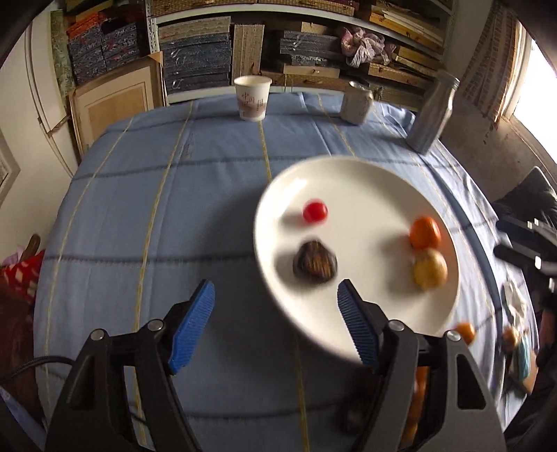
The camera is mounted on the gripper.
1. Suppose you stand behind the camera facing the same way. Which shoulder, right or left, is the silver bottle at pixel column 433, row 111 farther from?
Left
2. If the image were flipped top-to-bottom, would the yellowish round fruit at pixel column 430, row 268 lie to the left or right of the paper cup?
Right
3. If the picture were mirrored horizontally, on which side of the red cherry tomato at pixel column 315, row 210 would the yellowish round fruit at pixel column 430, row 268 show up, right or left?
Left
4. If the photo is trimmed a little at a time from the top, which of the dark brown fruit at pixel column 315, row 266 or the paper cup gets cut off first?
The paper cup
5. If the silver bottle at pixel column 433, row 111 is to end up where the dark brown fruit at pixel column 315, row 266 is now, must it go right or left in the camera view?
Left
